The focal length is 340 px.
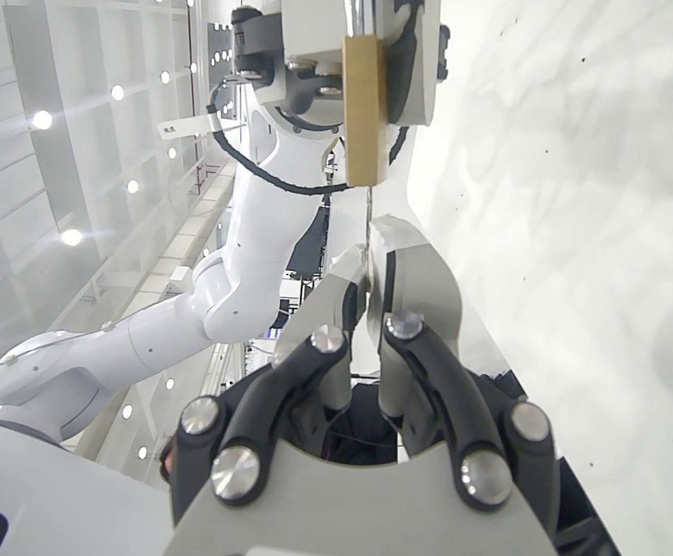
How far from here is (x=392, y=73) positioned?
8.5cm

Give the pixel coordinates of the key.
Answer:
(369,202)

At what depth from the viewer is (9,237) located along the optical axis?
10.514 ft

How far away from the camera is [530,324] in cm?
25.0

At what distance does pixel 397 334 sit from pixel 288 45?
0.096m

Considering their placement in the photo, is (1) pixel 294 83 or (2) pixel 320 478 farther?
(1) pixel 294 83

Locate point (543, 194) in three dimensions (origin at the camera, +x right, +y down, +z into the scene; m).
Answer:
(0.150, -0.061, 0.233)

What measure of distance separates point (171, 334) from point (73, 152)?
14.865 ft

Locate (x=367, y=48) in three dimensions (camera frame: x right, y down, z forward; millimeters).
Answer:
(7, -54, 74)

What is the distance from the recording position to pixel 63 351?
44.7 cm

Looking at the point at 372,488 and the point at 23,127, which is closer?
the point at 372,488

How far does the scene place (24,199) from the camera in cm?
327.2

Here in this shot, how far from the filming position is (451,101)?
1.251 ft

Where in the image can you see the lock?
(363,112)

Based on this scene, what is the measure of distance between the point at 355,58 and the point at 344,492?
90 mm

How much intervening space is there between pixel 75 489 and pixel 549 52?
0.565 m

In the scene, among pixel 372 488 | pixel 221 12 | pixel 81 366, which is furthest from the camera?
pixel 221 12

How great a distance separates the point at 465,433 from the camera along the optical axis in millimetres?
65

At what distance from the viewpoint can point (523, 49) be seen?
248 millimetres
